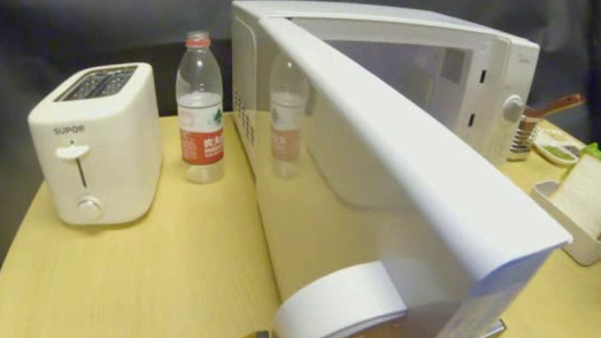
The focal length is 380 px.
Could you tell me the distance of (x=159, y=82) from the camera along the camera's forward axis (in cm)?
67.7

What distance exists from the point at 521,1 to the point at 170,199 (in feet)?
3.578

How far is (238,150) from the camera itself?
2.013 ft

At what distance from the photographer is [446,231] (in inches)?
3.52

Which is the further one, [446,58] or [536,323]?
[446,58]

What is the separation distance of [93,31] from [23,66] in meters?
0.168

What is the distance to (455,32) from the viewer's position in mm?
436

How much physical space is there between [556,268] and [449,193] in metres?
0.447

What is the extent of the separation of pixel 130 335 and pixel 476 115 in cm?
59.2

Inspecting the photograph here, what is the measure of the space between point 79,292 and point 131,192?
0.490 feet

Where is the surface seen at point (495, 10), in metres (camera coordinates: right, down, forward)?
(0.556, -0.505, 0.842)

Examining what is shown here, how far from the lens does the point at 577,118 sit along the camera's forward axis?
1.006 meters

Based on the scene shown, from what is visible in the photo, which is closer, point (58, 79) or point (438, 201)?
point (438, 201)

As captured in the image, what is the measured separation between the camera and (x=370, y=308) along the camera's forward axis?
0.106 m

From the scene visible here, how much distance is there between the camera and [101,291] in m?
0.325

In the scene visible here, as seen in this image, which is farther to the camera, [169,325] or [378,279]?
[169,325]

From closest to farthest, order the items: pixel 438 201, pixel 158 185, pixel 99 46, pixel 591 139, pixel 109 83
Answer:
pixel 438 201, pixel 109 83, pixel 158 185, pixel 99 46, pixel 591 139

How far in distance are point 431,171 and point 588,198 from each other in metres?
0.482

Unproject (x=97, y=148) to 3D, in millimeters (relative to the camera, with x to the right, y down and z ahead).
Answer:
(-220, -26, 356)

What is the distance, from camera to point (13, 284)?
30.3cm

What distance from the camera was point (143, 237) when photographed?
41.0 cm

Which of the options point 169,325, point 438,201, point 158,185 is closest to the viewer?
point 438,201

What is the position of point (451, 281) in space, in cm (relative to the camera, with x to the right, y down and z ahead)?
(4.0, 3.3, 8.6)
